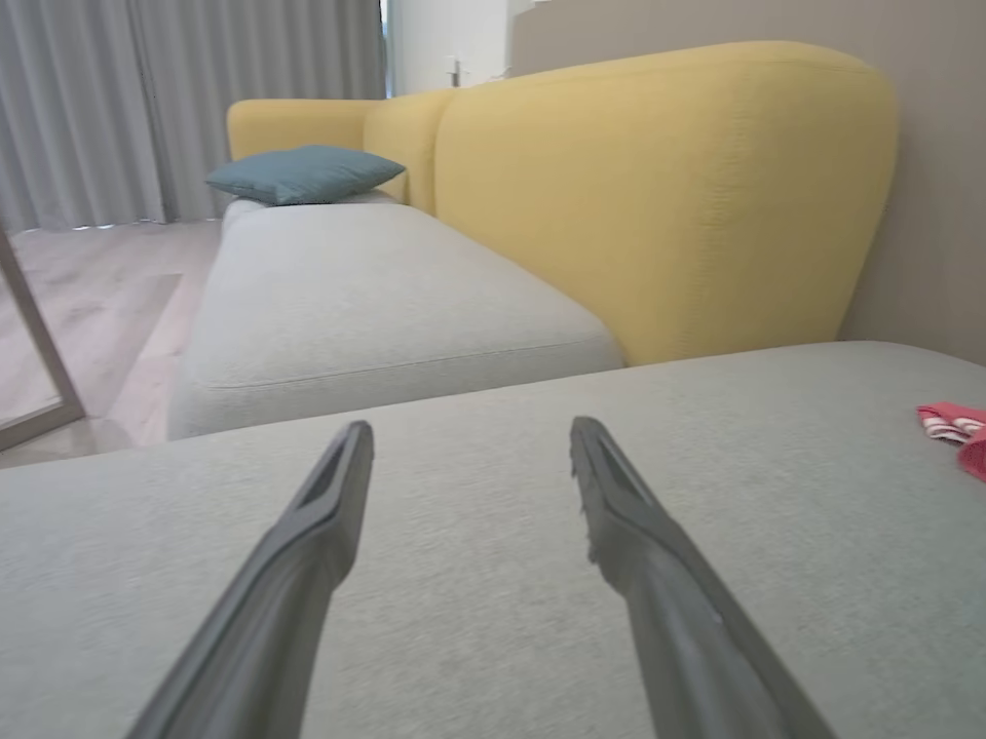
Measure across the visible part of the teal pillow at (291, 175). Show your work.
Real span: about 63.7 cm
Edges: (206, 180), (402, 170)
Span in pixels = sqrt((402 - 206)^2 + (180 - 170)^2) = 196 px
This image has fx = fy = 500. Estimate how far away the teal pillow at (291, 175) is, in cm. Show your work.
Depth = focal length * real span / span in pixels = 500 * 63.7 / 196 = 162.5 cm
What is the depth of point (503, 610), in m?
0.222
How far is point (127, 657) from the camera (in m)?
0.202
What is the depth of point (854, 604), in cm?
22.5
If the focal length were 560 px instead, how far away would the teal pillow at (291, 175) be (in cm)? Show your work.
Depth = focal length * real span / span in pixels = 560 * 63.7 / 196 = 182.0 cm
